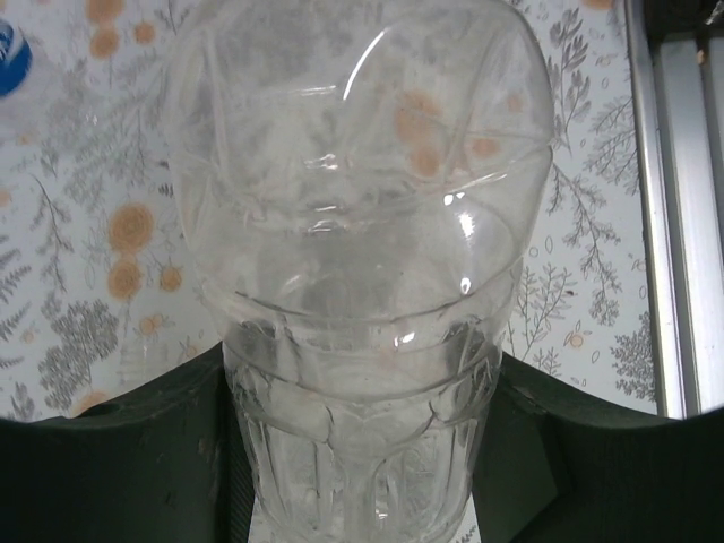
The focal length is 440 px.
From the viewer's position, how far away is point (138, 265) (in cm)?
34.1

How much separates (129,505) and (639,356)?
29.5 cm

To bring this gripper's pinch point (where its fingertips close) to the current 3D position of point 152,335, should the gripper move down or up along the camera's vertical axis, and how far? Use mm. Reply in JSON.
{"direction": "down", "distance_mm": 28}

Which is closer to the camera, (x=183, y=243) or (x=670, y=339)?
(x=670, y=339)

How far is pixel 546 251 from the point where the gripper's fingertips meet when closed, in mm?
193

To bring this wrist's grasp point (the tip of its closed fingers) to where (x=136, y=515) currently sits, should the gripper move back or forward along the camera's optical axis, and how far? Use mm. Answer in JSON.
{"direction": "back", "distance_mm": 82}

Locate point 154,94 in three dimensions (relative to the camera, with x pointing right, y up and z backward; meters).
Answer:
(-0.170, 0.149, -0.368)

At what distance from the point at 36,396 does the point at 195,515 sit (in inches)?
13.16

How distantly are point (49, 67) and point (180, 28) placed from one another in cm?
12.7

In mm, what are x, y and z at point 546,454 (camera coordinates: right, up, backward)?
(29, -28, -67)

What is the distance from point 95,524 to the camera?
0.059 meters

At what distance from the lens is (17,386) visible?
1.115 feet

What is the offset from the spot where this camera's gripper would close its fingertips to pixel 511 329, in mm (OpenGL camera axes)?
(99, -19, -138)

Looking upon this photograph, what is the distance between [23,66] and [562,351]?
405 millimetres

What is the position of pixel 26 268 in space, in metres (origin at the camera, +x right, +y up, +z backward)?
(-0.270, 0.003, -0.358)

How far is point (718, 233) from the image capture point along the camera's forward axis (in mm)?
278

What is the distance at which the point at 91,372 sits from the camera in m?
0.332

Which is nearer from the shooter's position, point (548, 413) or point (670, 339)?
point (548, 413)

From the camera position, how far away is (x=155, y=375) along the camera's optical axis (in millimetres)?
323

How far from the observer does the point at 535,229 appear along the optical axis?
0.296 m

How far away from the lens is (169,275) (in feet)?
1.101

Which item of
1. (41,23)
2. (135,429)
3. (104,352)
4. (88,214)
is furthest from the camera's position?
(41,23)

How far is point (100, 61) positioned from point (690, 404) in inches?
20.27

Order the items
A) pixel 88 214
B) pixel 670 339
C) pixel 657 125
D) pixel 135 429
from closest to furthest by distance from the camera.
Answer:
1. pixel 135 429
2. pixel 670 339
3. pixel 657 125
4. pixel 88 214

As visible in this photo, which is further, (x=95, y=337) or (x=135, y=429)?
(x=95, y=337)

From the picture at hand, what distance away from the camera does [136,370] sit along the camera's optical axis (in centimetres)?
32.6

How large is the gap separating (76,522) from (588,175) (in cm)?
32.3
